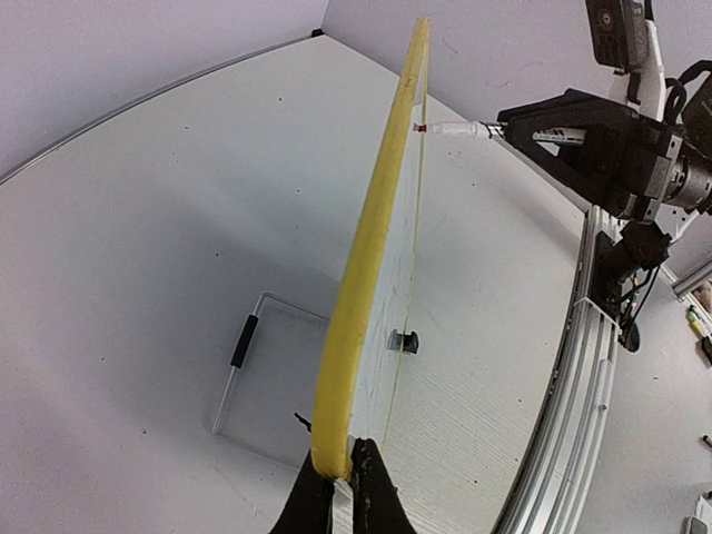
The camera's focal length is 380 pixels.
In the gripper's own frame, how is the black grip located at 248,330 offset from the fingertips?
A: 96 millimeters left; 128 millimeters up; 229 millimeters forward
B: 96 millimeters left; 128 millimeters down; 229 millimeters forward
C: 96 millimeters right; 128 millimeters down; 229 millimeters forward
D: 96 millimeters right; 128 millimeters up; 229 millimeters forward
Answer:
B
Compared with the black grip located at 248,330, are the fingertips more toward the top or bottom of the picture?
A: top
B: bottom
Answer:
B
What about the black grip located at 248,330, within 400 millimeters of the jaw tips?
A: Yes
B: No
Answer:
A
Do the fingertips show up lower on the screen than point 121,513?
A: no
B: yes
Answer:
A
